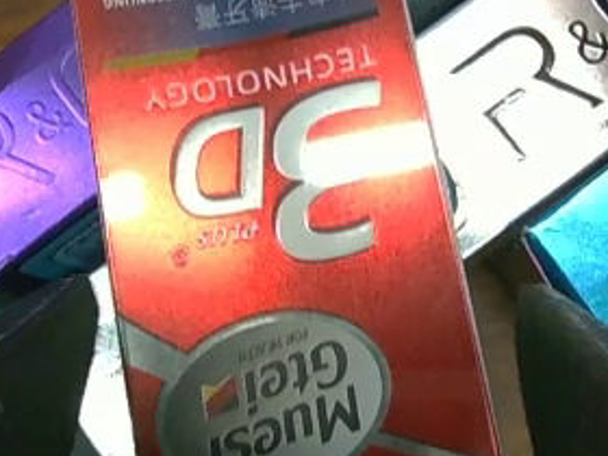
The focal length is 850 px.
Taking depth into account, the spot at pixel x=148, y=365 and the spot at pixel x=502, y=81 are 10.0 cm apart.
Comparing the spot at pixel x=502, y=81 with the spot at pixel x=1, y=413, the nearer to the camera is the spot at pixel x=1, y=413.
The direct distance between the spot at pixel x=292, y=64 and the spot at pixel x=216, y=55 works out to 1.3 cm.
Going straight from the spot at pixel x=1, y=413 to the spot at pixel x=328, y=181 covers 5.8 cm.
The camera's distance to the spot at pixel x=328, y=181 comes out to 13.6 cm.
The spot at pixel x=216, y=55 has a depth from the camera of 14.0 cm.
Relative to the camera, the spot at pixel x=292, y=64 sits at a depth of 13.9 cm.
